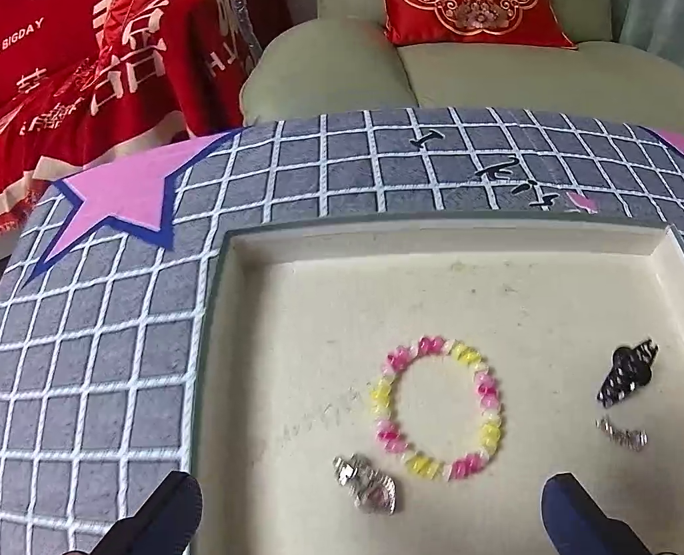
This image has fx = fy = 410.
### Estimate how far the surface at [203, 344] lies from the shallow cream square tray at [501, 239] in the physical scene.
About 0.177 m

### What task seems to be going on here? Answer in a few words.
Picking up or sorting small jewellery

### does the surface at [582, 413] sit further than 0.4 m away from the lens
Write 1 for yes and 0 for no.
0

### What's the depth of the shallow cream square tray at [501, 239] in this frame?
About 0.235 m

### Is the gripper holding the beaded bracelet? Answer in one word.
No

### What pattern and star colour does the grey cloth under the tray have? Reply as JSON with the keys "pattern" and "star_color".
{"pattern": "grid", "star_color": "pink"}

